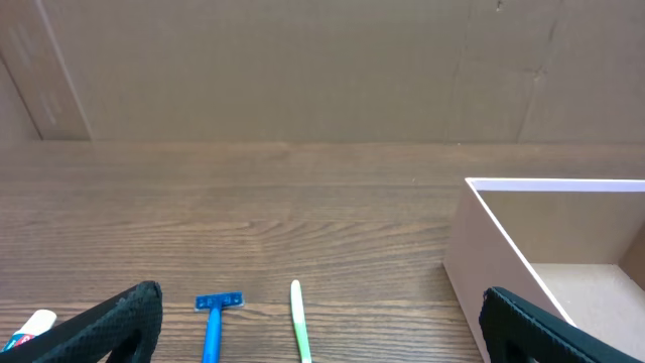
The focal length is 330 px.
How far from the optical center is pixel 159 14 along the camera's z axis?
1.661 feet

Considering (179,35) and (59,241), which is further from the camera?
(179,35)

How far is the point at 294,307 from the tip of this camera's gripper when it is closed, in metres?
0.209

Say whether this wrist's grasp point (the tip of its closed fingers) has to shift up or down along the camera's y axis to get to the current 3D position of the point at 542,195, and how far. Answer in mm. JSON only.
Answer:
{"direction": "up", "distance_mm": 22}

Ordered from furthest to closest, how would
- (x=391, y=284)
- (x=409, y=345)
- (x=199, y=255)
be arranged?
(x=199, y=255), (x=391, y=284), (x=409, y=345)

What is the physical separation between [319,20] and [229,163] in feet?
0.886

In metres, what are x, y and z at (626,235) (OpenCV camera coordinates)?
(0.302, 0.053, 0.324)

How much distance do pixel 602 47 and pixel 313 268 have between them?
0.601m

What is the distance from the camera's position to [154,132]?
2.000ft

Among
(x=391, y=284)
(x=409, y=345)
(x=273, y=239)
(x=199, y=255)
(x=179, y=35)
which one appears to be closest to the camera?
(x=409, y=345)

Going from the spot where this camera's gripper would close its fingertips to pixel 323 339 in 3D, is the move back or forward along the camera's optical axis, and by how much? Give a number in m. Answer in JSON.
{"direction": "forward", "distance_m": 0.174}

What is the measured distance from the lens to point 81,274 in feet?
1.073

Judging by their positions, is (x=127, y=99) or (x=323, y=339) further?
(x=127, y=99)

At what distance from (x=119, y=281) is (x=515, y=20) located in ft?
2.129

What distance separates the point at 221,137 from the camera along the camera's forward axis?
61.4cm

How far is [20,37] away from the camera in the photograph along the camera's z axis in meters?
0.530

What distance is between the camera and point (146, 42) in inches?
20.79

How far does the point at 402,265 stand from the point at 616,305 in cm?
19.5

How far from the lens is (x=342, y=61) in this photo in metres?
0.544

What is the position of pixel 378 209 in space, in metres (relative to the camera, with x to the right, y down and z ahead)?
(0.072, 0.035, 0.433)

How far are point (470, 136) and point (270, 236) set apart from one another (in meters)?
0.439

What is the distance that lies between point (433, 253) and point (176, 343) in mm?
264

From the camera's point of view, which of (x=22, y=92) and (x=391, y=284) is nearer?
(x=391, y=284)

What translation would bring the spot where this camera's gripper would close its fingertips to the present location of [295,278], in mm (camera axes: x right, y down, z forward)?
(-27, 62, 231)

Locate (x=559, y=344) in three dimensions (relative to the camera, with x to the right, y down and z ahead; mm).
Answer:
(47, 32, 65)

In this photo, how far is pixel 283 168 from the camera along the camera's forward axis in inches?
20.70

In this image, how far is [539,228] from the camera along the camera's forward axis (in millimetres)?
320
